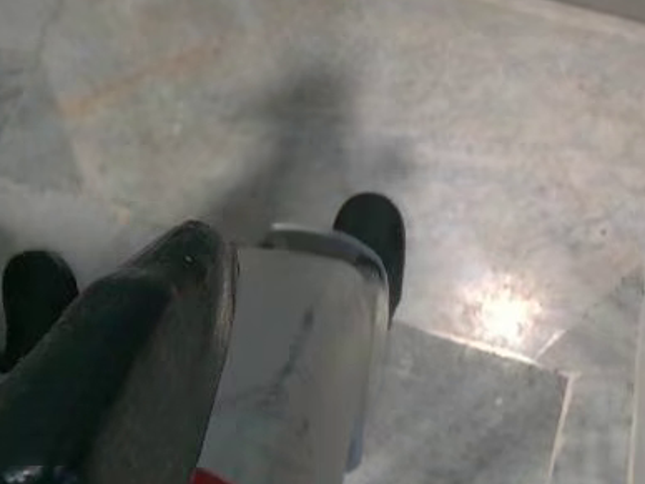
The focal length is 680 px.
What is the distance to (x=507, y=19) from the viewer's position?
1.997 feet

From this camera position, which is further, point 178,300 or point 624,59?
point 624,59

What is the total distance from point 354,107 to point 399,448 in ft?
1.055

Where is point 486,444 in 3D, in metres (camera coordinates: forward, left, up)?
(0.622, -0.152, -0.188)

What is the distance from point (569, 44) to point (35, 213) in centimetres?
53.1

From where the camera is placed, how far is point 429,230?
62.6 centimetres

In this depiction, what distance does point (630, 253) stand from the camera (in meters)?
0.598

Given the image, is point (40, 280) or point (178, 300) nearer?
point (178, 300)

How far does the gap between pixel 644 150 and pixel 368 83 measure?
0.263 metres

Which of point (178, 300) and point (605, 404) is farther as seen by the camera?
point (605, 404)

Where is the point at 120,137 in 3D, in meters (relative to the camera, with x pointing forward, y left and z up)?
(0.669, 0.191, 0.101)

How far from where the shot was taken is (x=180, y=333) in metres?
0.079

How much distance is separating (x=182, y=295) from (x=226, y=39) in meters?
0.609

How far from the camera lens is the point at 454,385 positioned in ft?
2.054

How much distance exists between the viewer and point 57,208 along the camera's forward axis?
0.680 metres

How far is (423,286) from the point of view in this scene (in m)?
0.628

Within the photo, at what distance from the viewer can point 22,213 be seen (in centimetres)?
68.6

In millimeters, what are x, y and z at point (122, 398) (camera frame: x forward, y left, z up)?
(66, 18, -14)

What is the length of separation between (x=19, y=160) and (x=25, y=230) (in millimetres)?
68

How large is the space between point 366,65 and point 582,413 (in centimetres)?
38.0

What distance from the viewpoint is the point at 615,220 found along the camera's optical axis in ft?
1.969
